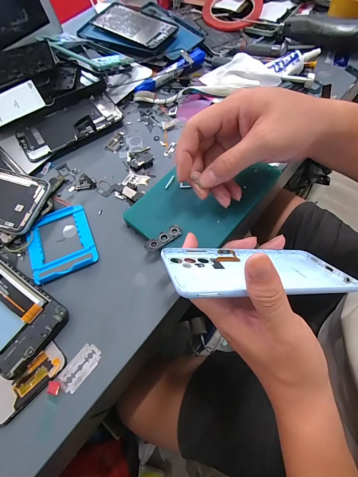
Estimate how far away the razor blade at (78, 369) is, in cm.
23.5
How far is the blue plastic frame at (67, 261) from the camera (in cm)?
29.1
